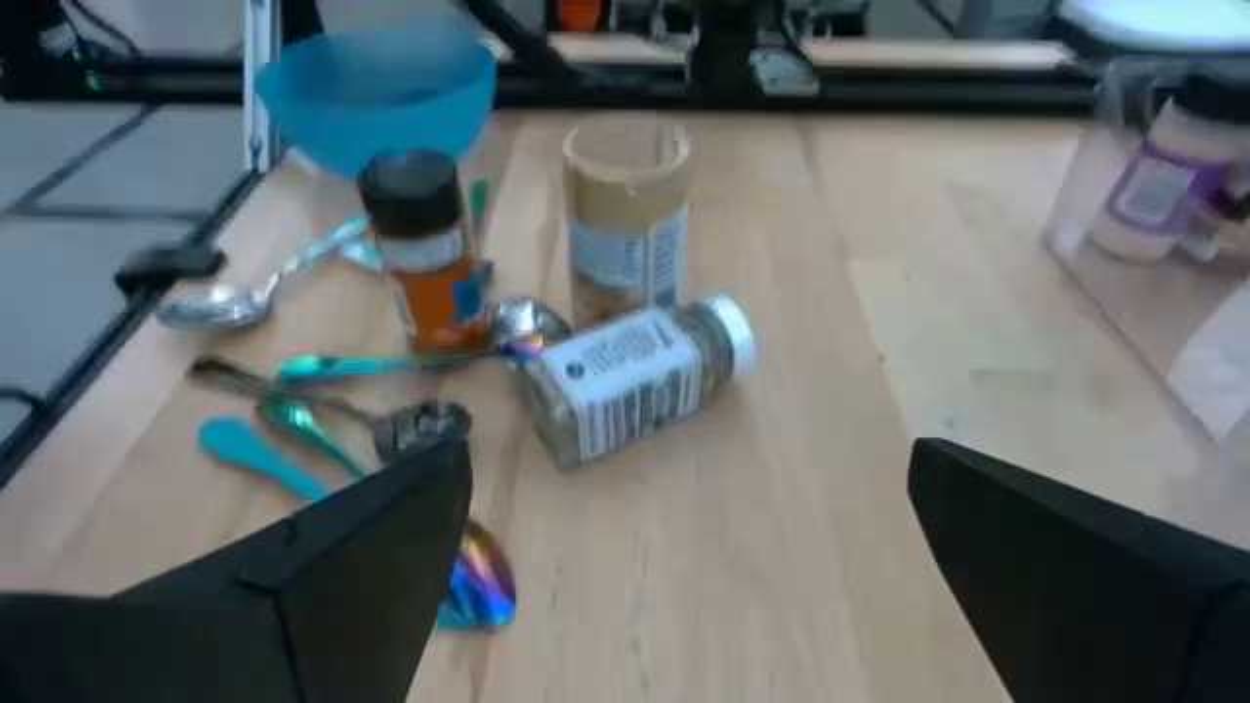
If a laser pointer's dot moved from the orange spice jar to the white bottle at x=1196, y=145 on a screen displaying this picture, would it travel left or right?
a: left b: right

b

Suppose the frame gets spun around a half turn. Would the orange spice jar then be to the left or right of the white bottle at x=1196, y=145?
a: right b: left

a

